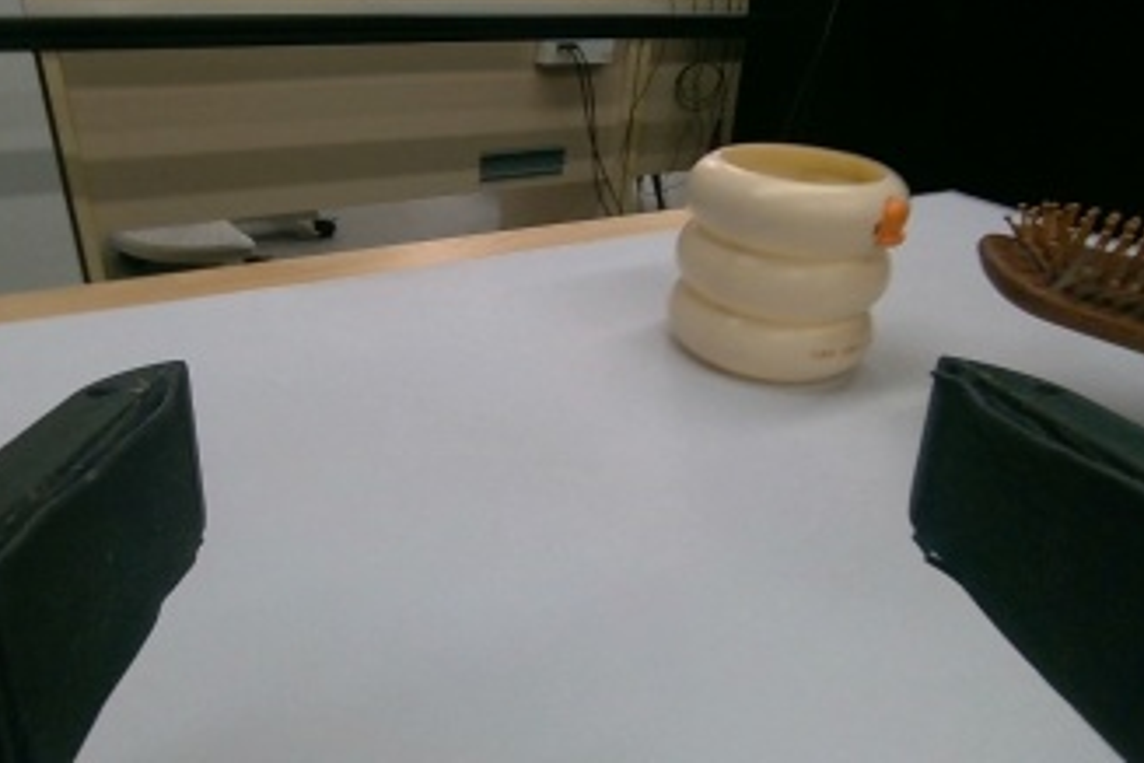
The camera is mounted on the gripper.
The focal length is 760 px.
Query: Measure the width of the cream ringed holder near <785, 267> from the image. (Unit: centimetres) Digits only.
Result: 9.8
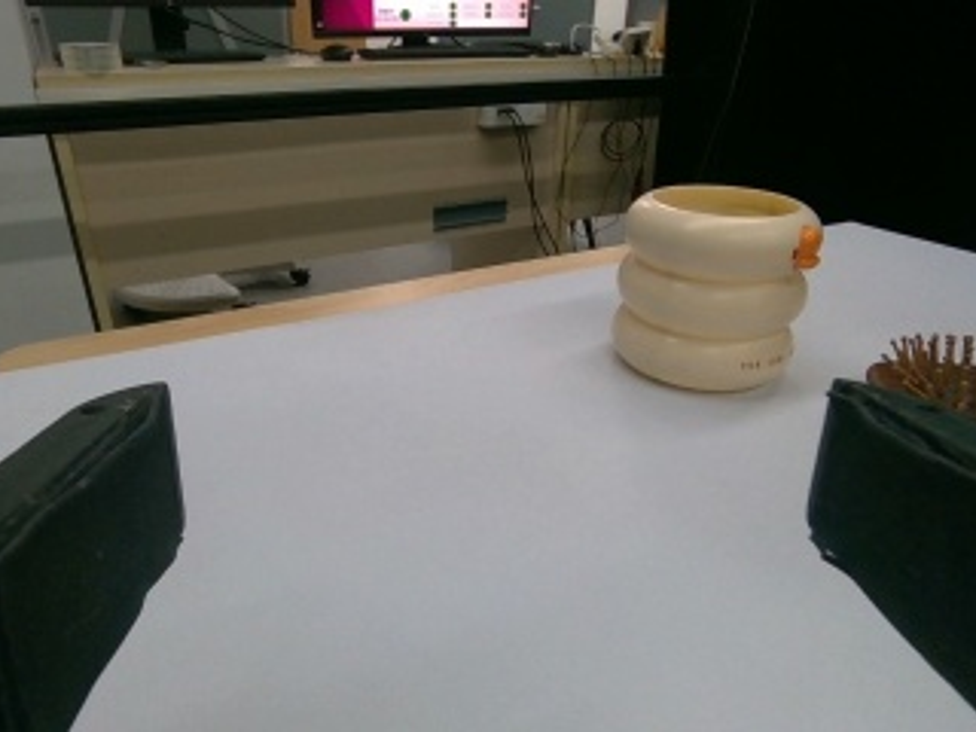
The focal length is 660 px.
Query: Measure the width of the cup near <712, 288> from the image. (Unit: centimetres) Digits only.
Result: 9.7
